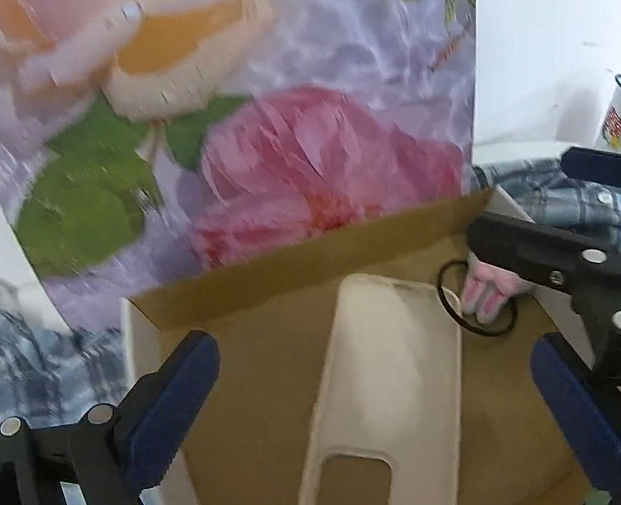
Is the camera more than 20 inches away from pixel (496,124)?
no
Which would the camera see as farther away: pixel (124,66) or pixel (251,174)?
pixel (251,174)
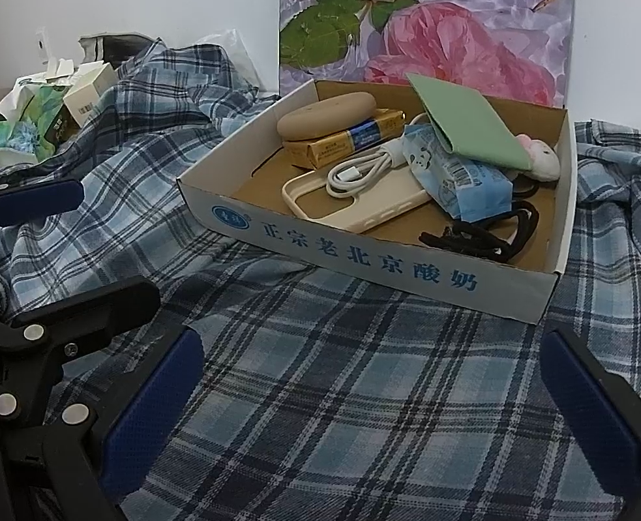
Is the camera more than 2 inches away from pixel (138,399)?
yes
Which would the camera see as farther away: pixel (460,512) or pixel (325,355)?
pixel (325,355)
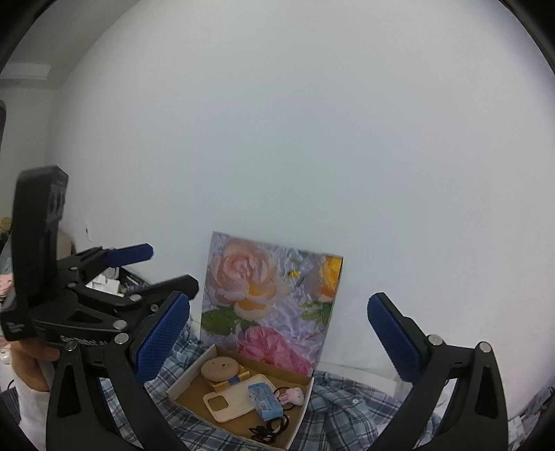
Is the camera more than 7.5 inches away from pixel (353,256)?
yes
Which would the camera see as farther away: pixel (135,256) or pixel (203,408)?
pixel (203,408)
